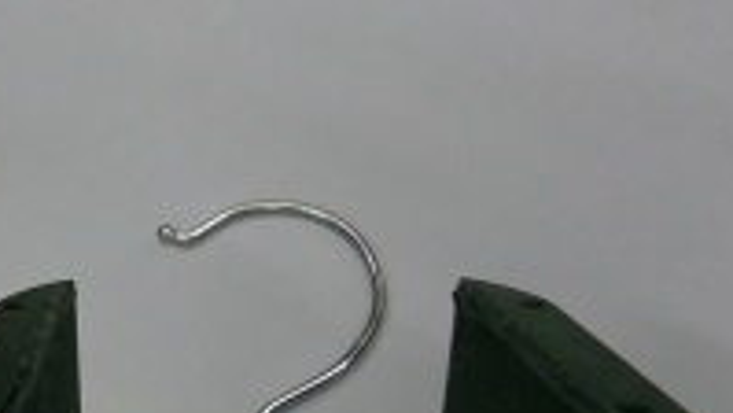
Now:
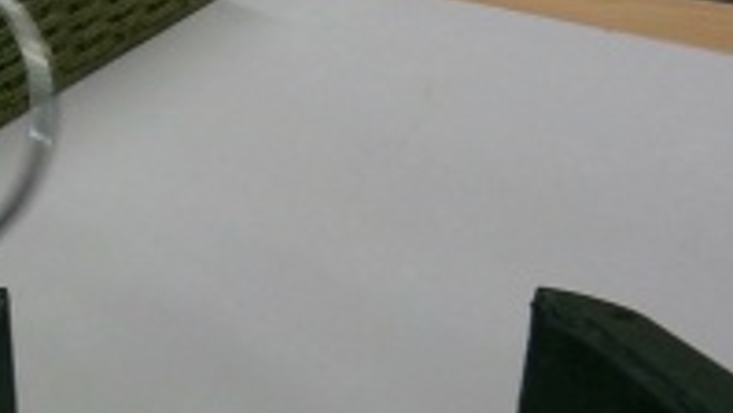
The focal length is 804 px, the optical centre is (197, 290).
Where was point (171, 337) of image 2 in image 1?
[135, 198]
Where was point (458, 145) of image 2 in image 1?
out of view
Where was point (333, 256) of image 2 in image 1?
[373, 28]
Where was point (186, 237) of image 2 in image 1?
[133, 28]
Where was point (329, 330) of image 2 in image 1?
[390, 154]
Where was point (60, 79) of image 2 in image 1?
out of view
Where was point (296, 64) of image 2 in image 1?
out of view
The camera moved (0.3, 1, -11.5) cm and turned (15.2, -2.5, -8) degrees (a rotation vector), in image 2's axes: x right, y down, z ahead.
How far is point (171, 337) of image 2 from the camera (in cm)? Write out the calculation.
Same point in image 1: (135, 198)
Lens distortion: small
With the camera's turn undone = (135, 198) rotated by (-15.2, 2.5, 8) degrees = (169, 407)
Shift in y = 407 − 337 = 70 px
Pixels from centre = 407 − 290 = 117 px
Depth = (focal length × move down − pixels from centre × move ahead) ÷ shift = (804 × 1 − 117 × (-11.5)) ÷ 70 = (804 − (-1345.5)) ÷ 70 = 2149.5 ÷ 70 = 30.7 cm
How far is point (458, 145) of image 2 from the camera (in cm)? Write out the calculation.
Same point in image 1: out of view, so can't triangulate
Estimated depth ≈ 36.2 cm
